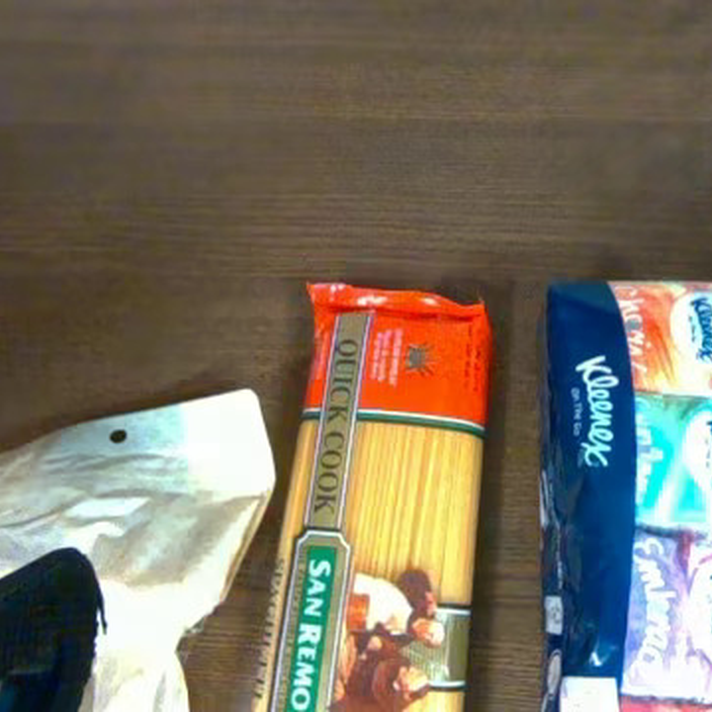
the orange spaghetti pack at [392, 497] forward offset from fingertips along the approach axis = 5.8 in
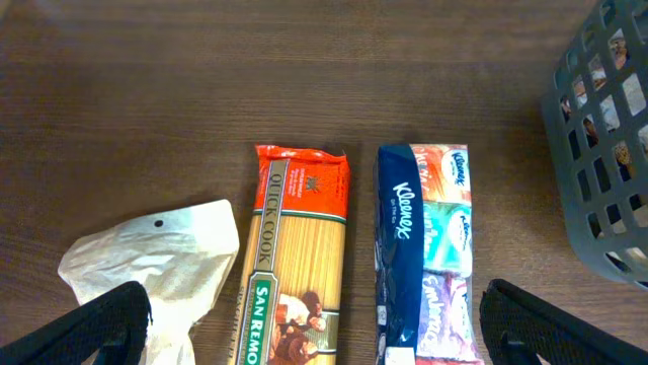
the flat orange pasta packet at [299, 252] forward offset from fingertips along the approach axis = 5.9 in
